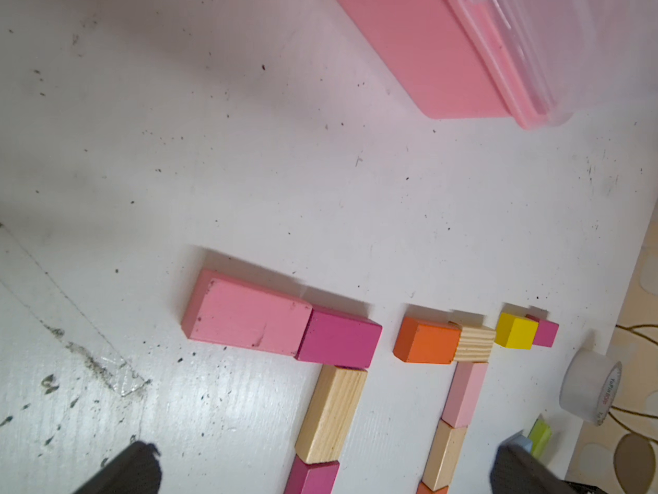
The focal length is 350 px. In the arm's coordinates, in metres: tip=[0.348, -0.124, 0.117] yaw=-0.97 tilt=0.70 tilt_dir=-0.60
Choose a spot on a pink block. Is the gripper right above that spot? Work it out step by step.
Pink block: pixel (237, 314)
Going straight down, the gripper lands at: (212, 343)
Error right in the image ≈ 0.012 m
Error up in the image ≈ 0.011 m
Image right, in the arm's axes = (cos(yaw), sin(yaw)) = (cos(-0.97), sin(-0.97)) = (0.565, -0.825)
Image up, in the arm's axes = (-sin(yaw), cos(yaw)) = (0.825, 0.565)
Move = error right × image right + error up × image up = 0.012 × (0.565, -0.825) + 0.011 × (0.825, 0.565) = (0.016, -0.004) m
Goal = tip + move = (0.348, -0.124) + (0.016, -0.004) = (0.364, -0.128) m
Length of the move = √(0.016² + (-0.004)²) = 0.016 m
Lined up (within 0.02 m)? 0.016 < 0.02, so yes
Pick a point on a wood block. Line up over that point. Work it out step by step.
Wood block: pixel (335, 399)
Going straight down, the gripper lands at: (212, 343)
Error right in the image ≈ 0.072 m
Error up in the image ≈ -0.057 m
Image right, in the arm's axes = (cos(yaw), sin(yaw)) = (cos(-0.97), sin(-0.97)) = (0.565, -0.825)
Image up, in the arm's axes = (-sin(yaw), cos(yaw)) = (0.825, 0.565)
Move = error right × image right + error up × image up = 0.072 × (0.565, -0.825) + (-0.057) × (0.825, 0.565) = (-0.006, -0.092) m
Goal = tip + move = (0.348, -0.124) + (-0.006, -0.092) = (0.342, -0.216) m
Length of the move = √((-0.006)² + (-0.092)²) = 0.092 m
Lined up to begin with (within 0.02 m)? 0.092 ≥ 0.02, so no
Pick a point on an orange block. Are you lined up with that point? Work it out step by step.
Orange block: pixel (425, 340)
Going straight down, the gripper lands at: (212, 343)
Error right in the image ≈ 0.156 m
Error up in the image ≈ -0.043 m
Image right, in the arm's axes = (cos(yaw), sin(yaw)) = (cos(-0.97), sin(-0.97)) = (0.565, -0.825)
Image up, in the arm's axes = (-sin(yaw), cos(yaw)) = (0.825, 0.565)
Move = error right × image right + error up × image up = 0.156 × (0.565, -0.825) + (-0.043) × (0.825, 0.565) = (0.053, -0.153) m
Goal = tip + move = (0.348, -0.124) + (0.053, -0.153) = (0.401, -0.277) m
Length of the move = √(0.053² + (-0.153)²) = 0.162 m
Lined up (within 0.02 m)? 0.162 ≥ 0.02, so no
